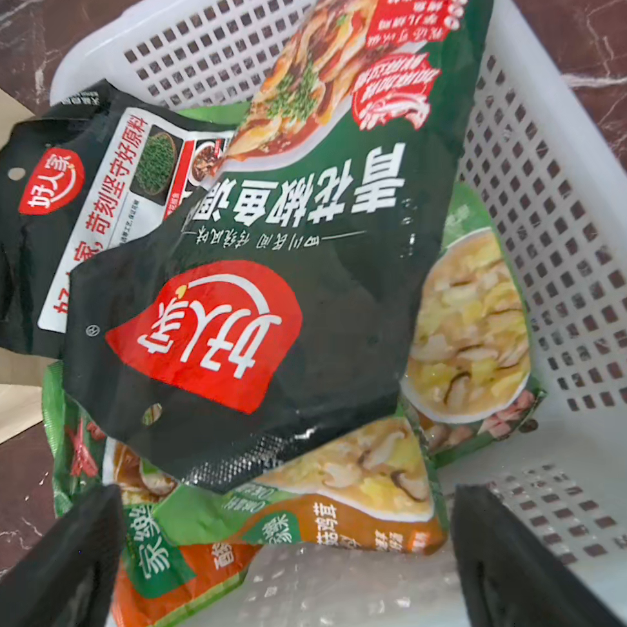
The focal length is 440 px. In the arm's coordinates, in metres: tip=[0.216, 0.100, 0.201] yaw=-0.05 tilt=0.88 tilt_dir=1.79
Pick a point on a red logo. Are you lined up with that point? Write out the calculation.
Red logo: at (215, 335)
Spot straight below the gripper: (349, 480)
Gap right in the picture ≈ -0.046 m
Gap up in the picture ≈ 0.049 m
Picture right, in the arm's axes = (cos(yaw), sin(yaw)) = (cos(-0.05), sin(-0.05)) = (0.999, -0.050)
Picture up, in the arm's axes = (-sin(yaw), cos(yaw)) = (0.050, 0.999)
Move = gap right × picture right + gap up × picture up = -0.046 × (0.999, -0.050) + 0.049 × (0.050, 0.999) = (-0.044, 0.051) m
Goal = tip + move = (0.216, 0.100) + (-0.044, 0.051) = (0.172, 0.151) m
Length of the move = √((-0.044)² + 0.051²) = 0.067 m
Lined up (within 0.02 m)? 0.067 ≥ 0.02, so no
